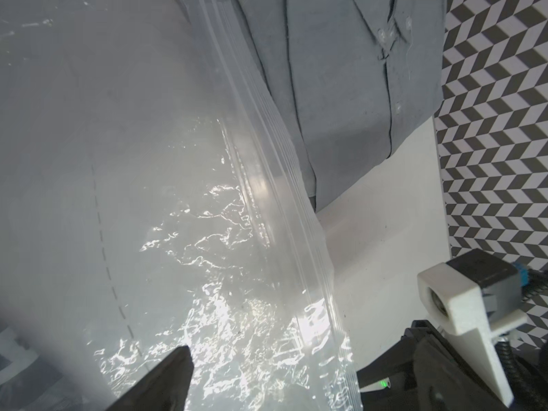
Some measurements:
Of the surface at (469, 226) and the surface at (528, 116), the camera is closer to the surface at (528, 116).
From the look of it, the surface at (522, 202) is 45 cm from the camera.
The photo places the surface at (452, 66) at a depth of 44 cm.
